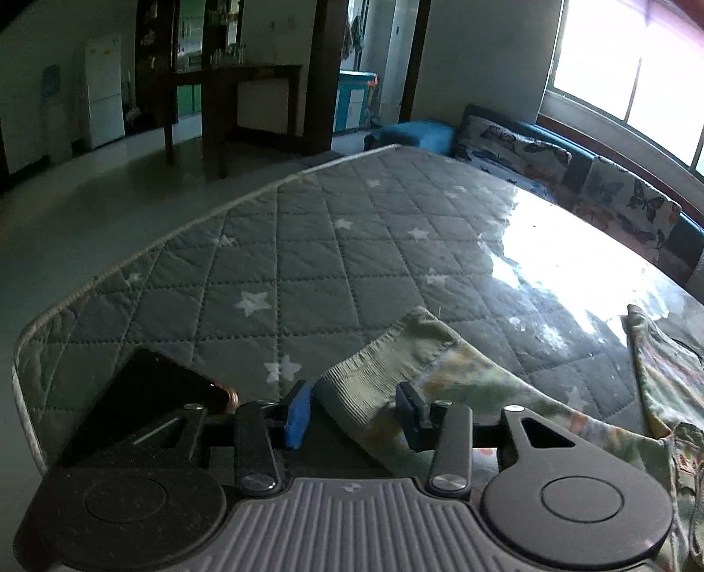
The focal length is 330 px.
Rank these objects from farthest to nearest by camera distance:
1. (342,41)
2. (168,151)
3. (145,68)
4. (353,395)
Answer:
1. (145,68)
2. (168,151)
3. (342,41)
4. (353,395)

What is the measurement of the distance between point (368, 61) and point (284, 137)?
1918 millimetres

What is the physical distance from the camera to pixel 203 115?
2.490m

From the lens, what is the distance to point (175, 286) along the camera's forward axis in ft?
0.739

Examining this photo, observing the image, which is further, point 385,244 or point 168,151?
point 168,151

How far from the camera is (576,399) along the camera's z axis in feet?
0.622

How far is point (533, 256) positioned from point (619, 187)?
62.29 inches

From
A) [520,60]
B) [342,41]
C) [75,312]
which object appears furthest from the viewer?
[342,41]

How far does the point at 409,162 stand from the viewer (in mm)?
505

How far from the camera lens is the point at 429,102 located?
1.718 meters

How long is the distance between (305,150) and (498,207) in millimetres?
2367

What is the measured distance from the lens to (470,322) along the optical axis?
0.773 feet

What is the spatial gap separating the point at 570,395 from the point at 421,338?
0.122 metres

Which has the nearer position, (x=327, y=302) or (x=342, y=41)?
(x=327, y=302)

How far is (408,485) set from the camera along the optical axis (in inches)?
2.29

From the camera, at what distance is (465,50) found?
1.409m

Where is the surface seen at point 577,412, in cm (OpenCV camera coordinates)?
(14.8, 6.9, 17.2)

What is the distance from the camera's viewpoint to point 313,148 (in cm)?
241.8

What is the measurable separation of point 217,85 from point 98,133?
6.660 ft

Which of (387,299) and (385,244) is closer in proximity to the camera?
(387,299)

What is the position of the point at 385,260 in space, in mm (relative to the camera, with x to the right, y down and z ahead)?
(27, -41, 280)

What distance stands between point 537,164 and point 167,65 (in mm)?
4062

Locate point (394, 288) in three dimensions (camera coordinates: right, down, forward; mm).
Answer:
(32, -15, 254)
